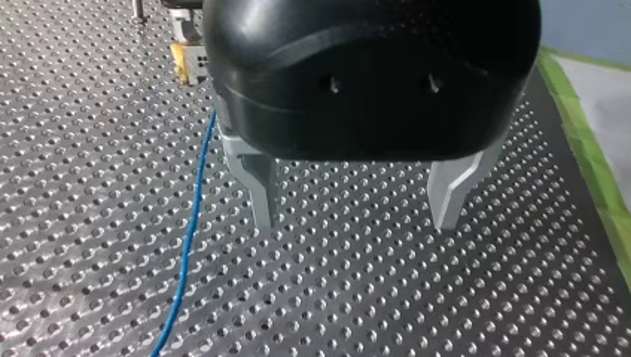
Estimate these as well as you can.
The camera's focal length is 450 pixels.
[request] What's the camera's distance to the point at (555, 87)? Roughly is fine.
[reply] 65 cm
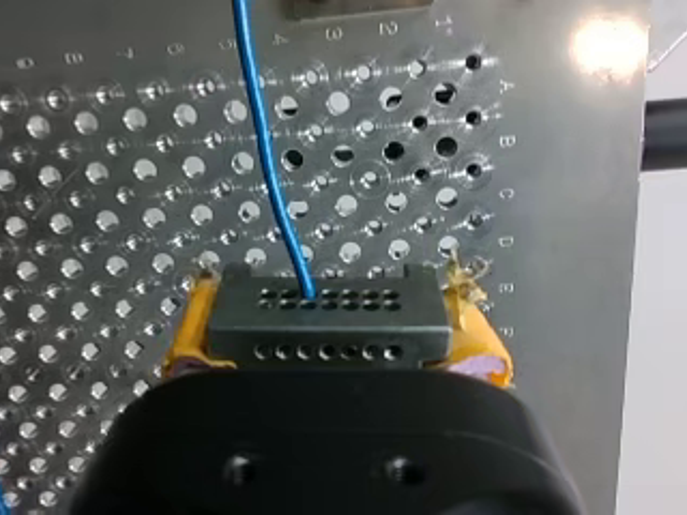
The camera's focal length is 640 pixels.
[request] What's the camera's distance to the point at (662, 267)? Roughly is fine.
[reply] 30 cm
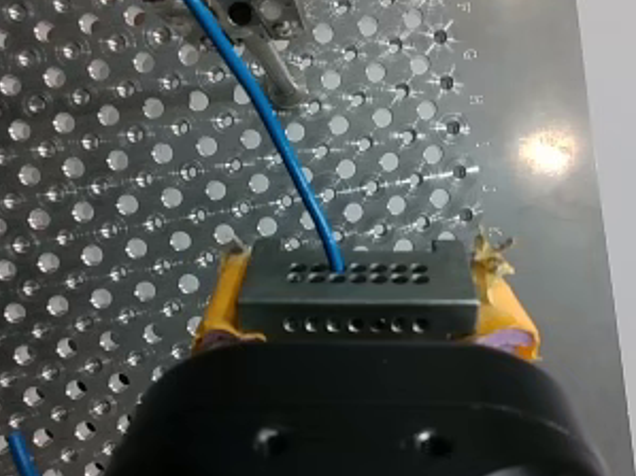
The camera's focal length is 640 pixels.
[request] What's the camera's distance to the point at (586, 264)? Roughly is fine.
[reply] 32 cm
